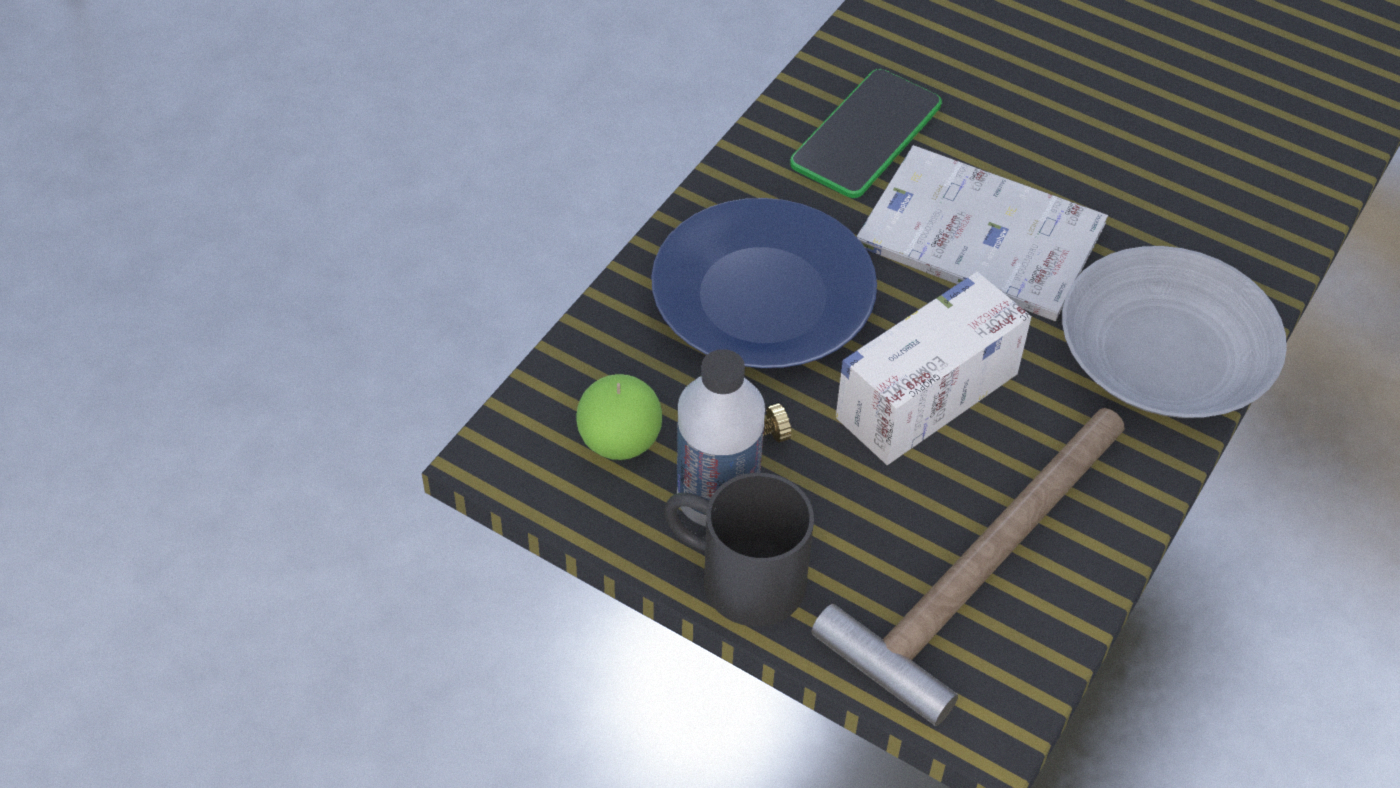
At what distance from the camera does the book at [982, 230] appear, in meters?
1.60m
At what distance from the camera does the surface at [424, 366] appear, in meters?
2.56m
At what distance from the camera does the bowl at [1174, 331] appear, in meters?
1.54m
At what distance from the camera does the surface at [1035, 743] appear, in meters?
1.32m
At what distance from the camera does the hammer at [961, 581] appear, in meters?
1.37m
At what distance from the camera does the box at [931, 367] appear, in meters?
1.43m
